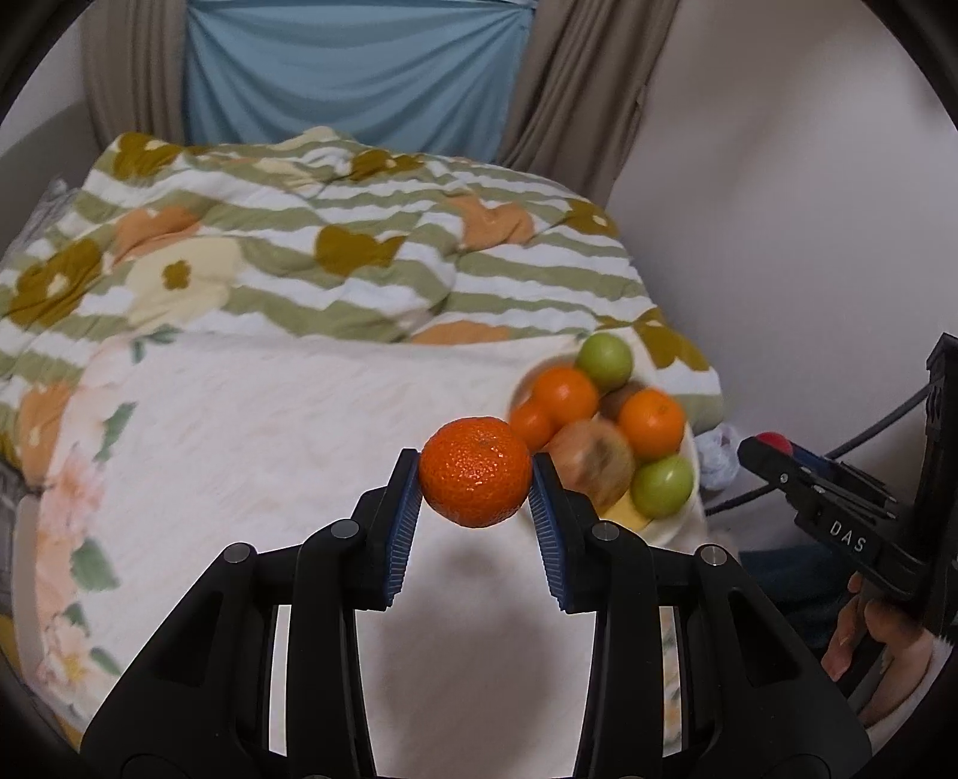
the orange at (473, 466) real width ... 3.4 cm.
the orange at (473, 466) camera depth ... 10.1 cm.
